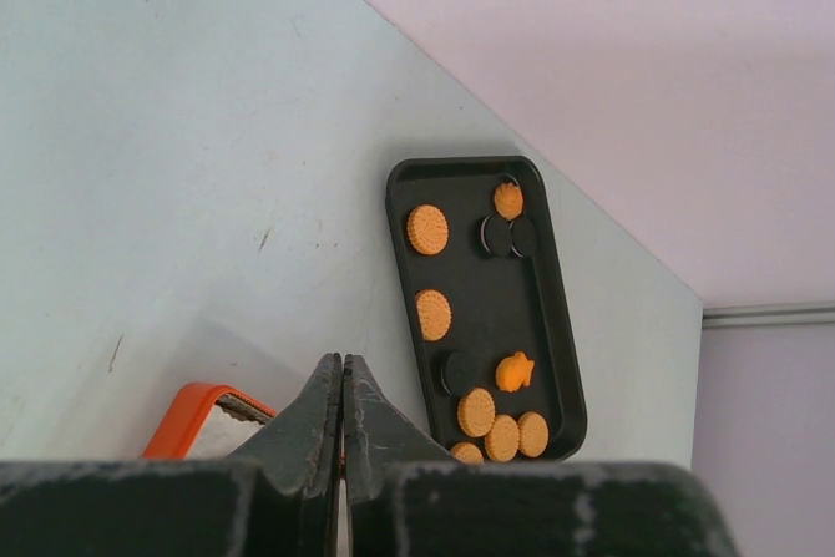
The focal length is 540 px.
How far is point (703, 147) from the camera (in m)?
0.57
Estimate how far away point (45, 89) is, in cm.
34.0
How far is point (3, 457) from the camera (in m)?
0.31
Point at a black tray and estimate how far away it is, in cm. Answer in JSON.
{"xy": [505, 292], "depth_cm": 59.1}
